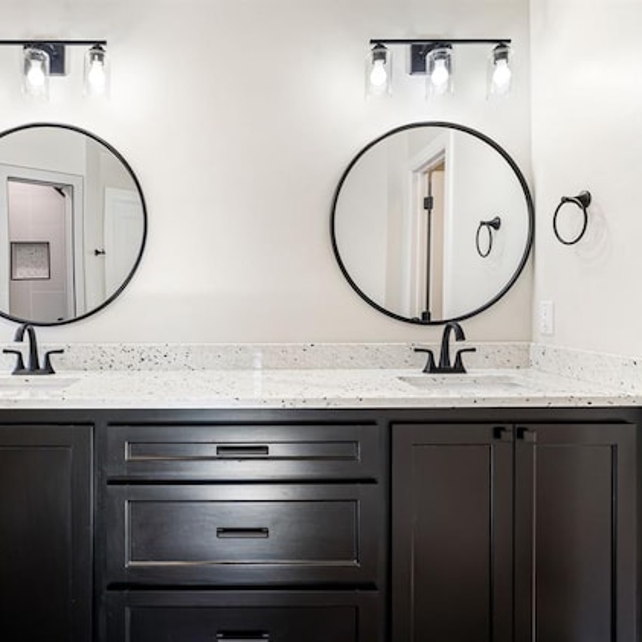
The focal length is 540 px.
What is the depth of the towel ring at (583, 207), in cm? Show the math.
Endpoints: (581, 191), (573, 245)
True size ≈ 17.4 cm
Apparent size = √((581 - 573)² + (245 - 191)²) = 55 px
Distance = focal length · true size / apparent size = 540 · 17.4 / 55 = 170.8 cm
